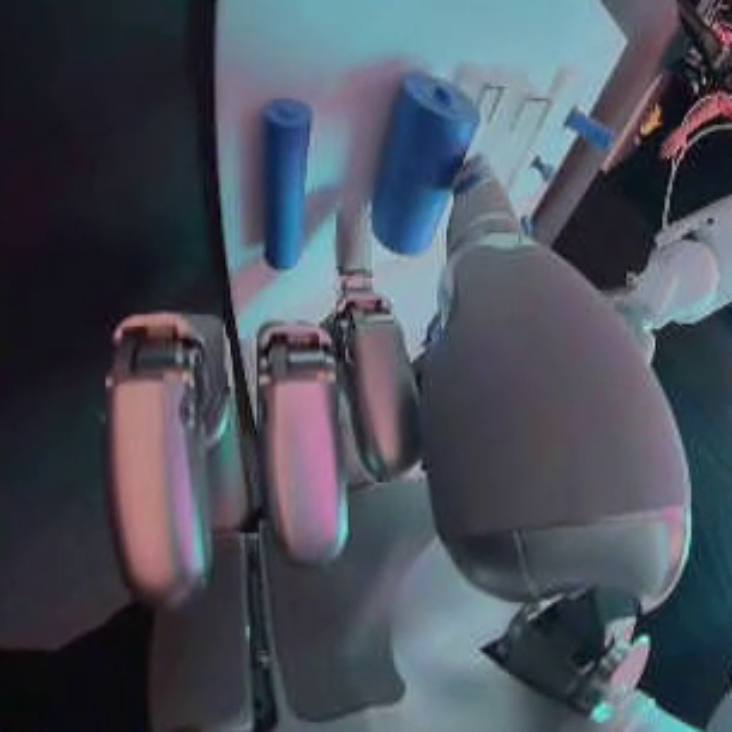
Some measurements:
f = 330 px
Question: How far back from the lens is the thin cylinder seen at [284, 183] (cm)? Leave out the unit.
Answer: 9.0

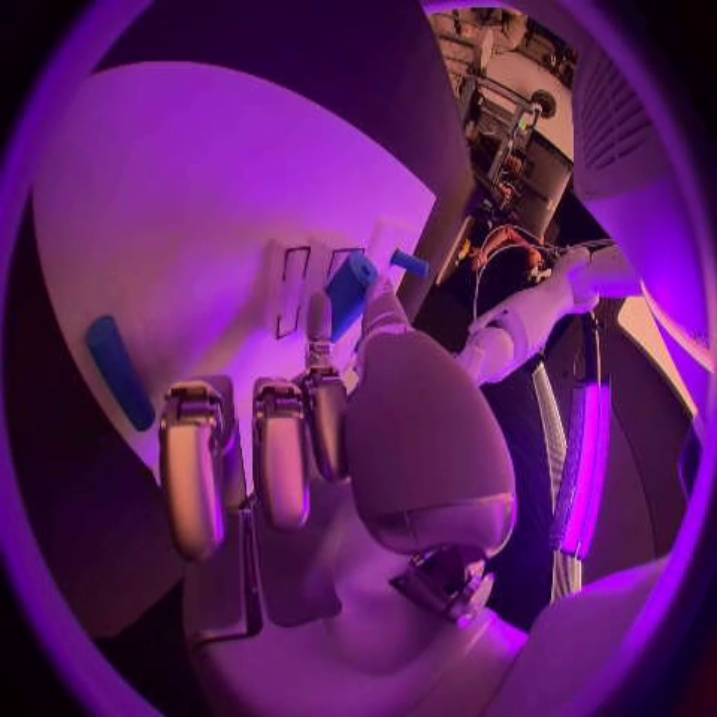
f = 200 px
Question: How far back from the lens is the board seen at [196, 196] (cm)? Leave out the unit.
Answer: 5.7

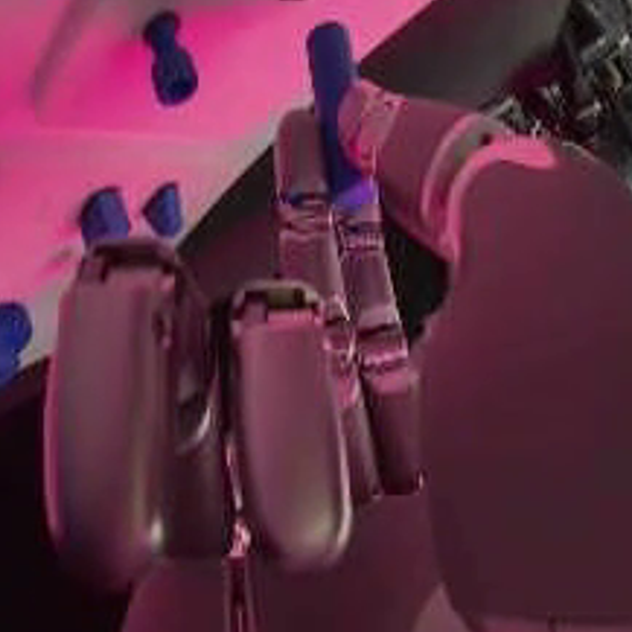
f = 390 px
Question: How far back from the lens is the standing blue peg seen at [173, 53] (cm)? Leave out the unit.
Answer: 10.5

